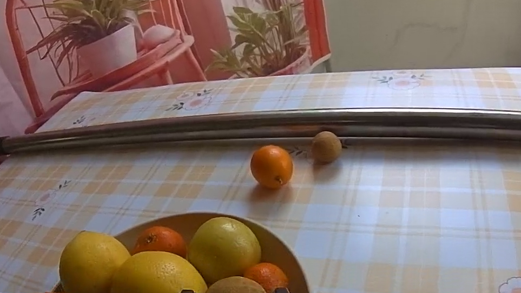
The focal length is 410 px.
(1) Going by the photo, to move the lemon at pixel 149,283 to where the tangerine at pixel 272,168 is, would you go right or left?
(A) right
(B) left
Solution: (A) right
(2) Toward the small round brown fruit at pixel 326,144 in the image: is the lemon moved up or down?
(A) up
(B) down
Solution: (A) up
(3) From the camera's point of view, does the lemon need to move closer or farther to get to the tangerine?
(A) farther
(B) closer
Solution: (A) farther
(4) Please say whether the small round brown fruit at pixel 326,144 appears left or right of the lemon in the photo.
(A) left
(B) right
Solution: (B) right
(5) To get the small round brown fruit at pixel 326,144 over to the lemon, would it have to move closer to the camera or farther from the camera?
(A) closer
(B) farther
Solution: (A) closer
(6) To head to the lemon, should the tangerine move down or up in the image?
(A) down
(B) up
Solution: (A) down
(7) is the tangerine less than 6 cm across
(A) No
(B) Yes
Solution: (B) Yes
